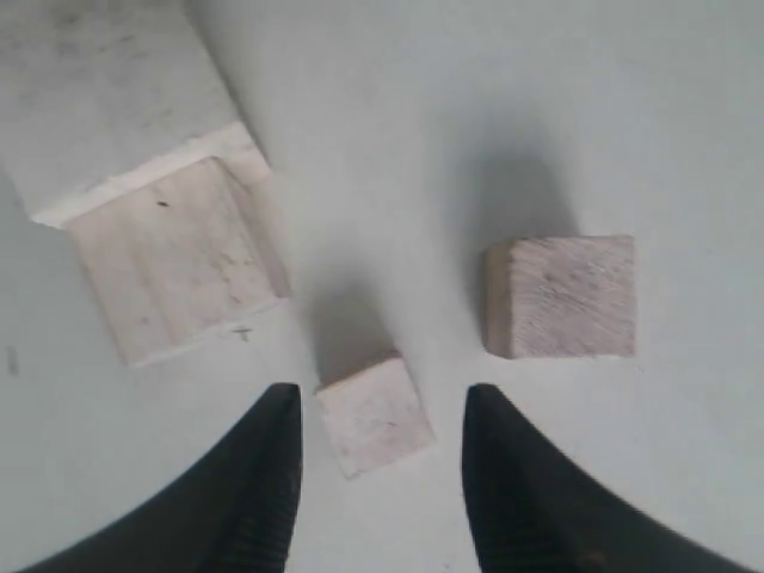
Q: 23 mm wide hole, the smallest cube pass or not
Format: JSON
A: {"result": false}
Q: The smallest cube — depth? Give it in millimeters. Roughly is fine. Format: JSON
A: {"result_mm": 236}
